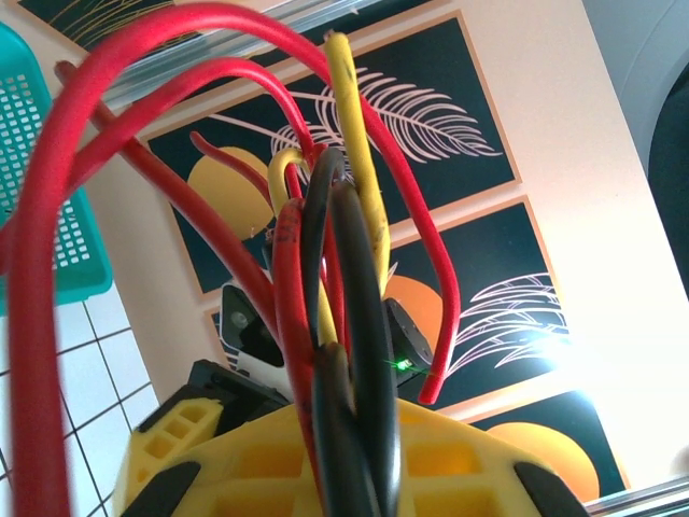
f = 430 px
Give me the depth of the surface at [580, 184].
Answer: 74.7 centimetres.
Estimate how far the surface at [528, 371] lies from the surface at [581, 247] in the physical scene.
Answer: 24.2 centimetres.
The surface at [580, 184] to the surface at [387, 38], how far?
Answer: 43.2 centimetres.
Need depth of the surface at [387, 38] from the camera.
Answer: 75.8 centimetres.
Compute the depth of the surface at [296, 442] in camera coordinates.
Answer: 7.1 centimetres.
